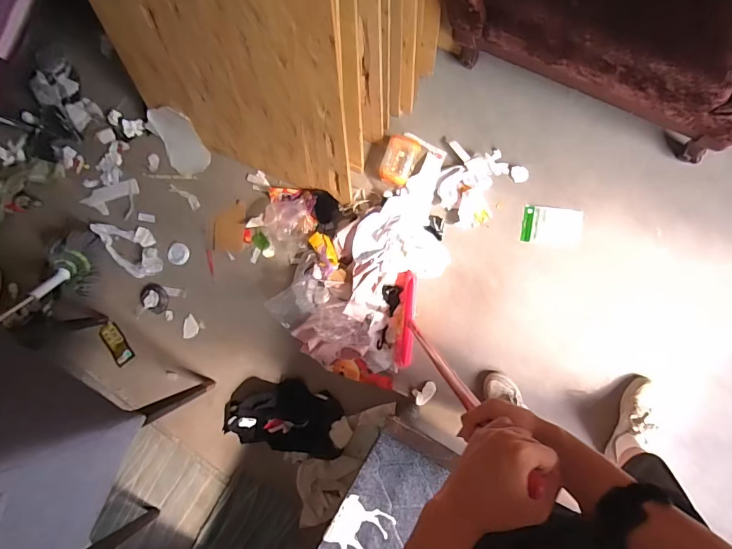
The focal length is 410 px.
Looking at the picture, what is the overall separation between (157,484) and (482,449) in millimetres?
1700

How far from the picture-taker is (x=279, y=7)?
0.952 m

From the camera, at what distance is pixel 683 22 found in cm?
77.4

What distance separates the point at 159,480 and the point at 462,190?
5.189 ft

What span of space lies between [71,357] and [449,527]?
6.176ft

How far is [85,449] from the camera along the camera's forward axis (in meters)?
1.105

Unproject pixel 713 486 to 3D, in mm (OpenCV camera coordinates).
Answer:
(1085, 663, 1173)

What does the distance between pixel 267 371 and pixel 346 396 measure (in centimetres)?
32.5

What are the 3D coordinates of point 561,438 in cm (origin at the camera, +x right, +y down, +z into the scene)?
(21.8, 18.2, 43.6)

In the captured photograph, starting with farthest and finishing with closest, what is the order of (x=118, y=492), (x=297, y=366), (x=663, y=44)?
(x=118, y=492) > (x=297, y=366) > (x=663, y=44)

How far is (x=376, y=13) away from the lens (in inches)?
41.34

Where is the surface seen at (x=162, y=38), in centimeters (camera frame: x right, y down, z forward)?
(-58.0, -68.4, 126.9)

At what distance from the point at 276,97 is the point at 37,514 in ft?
3.881

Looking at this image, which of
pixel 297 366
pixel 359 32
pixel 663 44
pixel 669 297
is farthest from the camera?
pixel 297 366

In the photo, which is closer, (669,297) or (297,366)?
(669,297)

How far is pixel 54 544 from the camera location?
3.696 ft

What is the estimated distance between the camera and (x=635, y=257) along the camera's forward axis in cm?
124.2

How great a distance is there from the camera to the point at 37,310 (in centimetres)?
180.8

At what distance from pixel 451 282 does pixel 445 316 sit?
0.116 meters

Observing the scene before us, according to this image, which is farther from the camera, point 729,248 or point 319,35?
point 729,248

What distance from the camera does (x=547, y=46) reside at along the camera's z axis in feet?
3.116

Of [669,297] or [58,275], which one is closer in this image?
[669,297]

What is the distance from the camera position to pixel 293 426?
4.973ft
